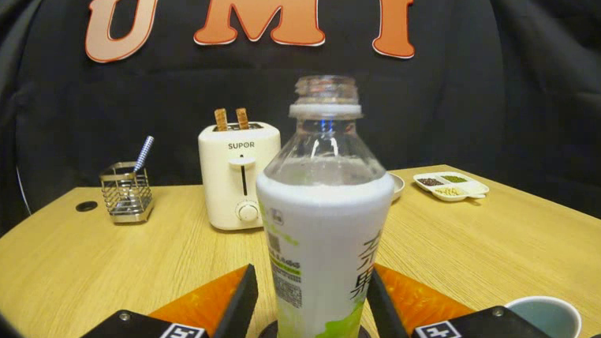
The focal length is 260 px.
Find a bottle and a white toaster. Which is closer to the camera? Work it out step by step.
Bottle: at (325, 183), depth ≈ 9.2 cm
White toaster: at (237, 149), depth ≈ 31.9 cm
Depths: 9.2 < 31.9
Closer: bottle
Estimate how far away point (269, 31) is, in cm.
55.5
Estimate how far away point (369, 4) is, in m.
0.616
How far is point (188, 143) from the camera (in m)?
0.577
